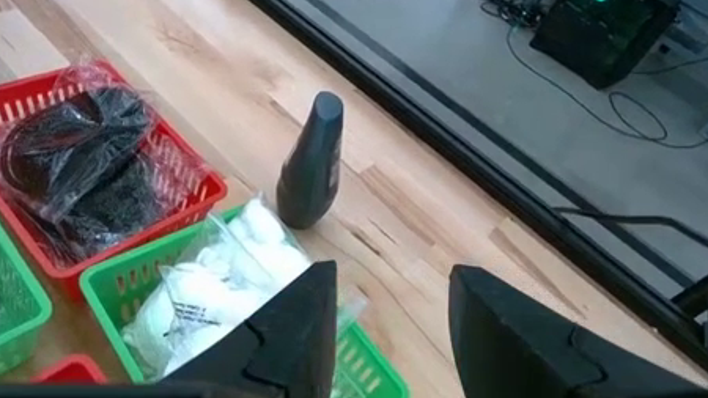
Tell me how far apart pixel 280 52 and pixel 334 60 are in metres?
0.06

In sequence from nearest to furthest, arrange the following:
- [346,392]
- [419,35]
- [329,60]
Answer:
[346,392]
[329,60]
[419,35]

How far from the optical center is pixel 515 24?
2.93 m

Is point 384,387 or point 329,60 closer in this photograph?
point 384,387

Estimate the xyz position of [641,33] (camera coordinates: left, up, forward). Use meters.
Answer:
(-1.402, 0.808, 2.505)

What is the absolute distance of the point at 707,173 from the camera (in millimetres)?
2416

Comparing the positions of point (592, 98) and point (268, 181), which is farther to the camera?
point (592, 98)

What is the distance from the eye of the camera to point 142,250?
0.924ft

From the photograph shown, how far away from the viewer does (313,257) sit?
384mm

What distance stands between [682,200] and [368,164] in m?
2.22

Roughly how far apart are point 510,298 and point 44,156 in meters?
0.29

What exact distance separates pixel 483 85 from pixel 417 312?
2173mm

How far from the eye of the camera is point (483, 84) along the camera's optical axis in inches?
94.08

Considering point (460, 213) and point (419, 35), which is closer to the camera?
point (460, 213)

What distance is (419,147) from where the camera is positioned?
509 mm

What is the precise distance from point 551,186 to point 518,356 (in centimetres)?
207.5

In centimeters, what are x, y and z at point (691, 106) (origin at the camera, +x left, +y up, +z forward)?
(-187.6, 51.7, 285.9)

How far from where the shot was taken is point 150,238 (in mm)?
291

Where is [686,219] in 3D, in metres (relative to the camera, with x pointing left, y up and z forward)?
(-1.372, -0.084, 2.128)

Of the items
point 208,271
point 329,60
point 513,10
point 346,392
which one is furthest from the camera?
point 513,10

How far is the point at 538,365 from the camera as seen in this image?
0.07 meters

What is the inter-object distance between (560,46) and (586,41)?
128 mm

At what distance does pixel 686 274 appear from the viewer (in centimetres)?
189.2
